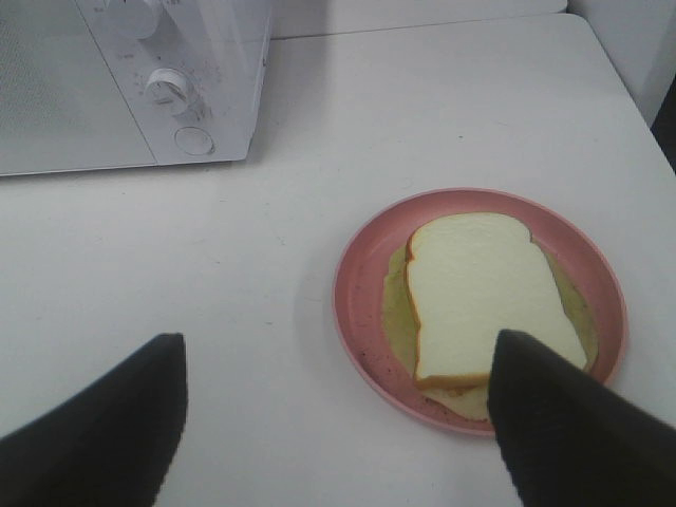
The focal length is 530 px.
**Do the jaws appear to the left of the sandwich at (475, 286)?**
yep

**The sandwich at (475, 286) doesn't move. Which way, right or left, does the round pink plate at (353, 286) need to travel in the image to reach it?**
right

